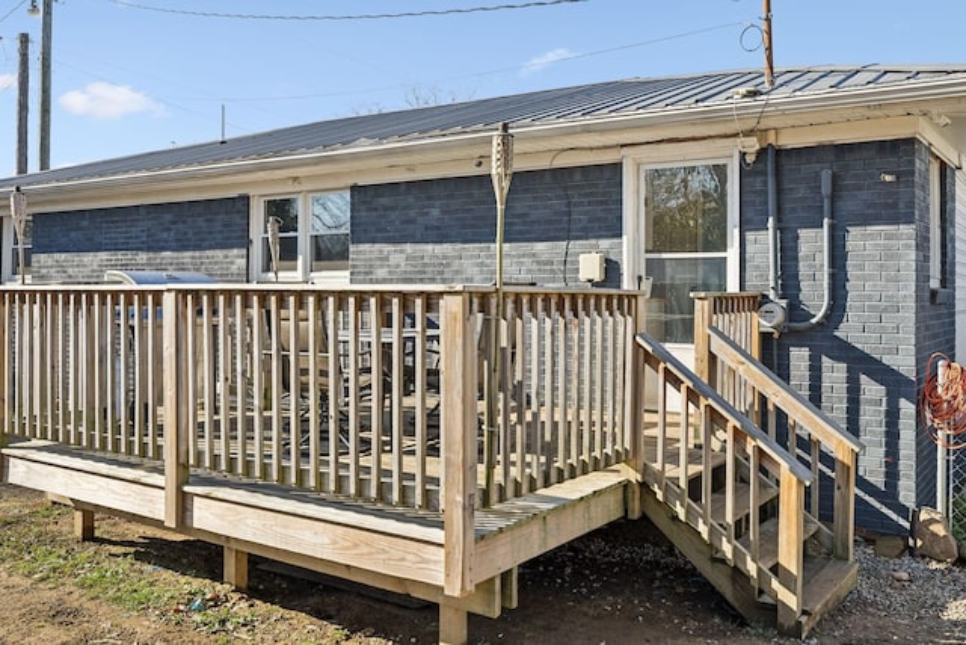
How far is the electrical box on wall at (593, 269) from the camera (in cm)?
612.5
